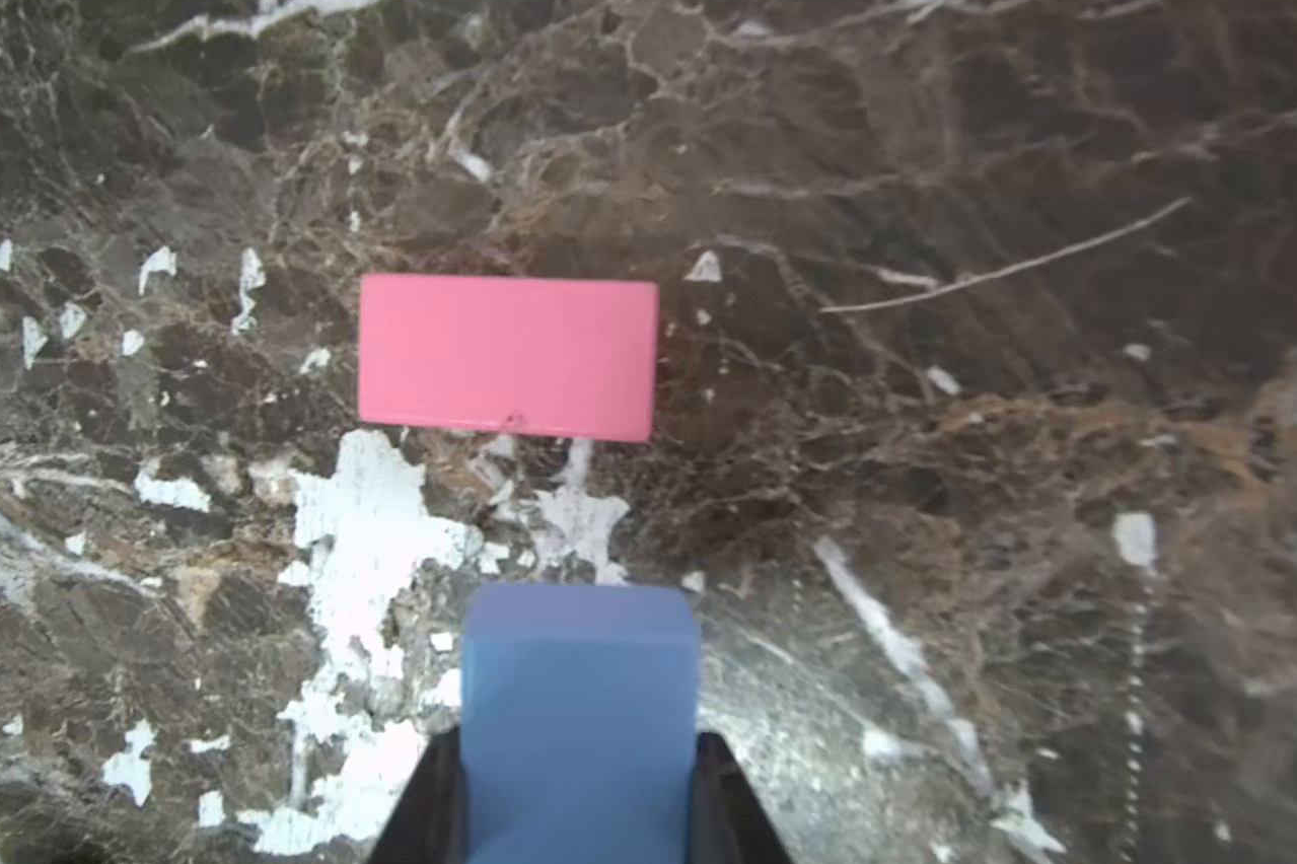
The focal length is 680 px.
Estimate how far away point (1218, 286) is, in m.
0.126
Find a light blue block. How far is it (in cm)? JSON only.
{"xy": [575, 660], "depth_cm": 8.0}
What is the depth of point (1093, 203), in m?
0.128
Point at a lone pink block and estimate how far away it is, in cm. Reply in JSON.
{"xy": [510, 359], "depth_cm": 13.4}
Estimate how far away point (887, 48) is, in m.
0.133
